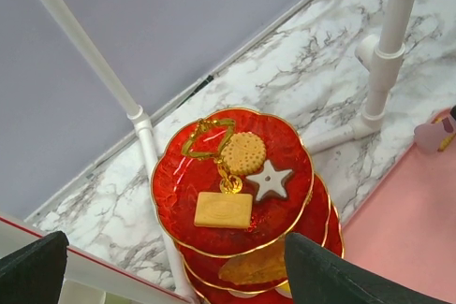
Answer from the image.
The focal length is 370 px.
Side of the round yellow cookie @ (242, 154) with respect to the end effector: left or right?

Going by the photo, right.

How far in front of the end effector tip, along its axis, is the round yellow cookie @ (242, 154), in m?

Estimated 0.193 m.

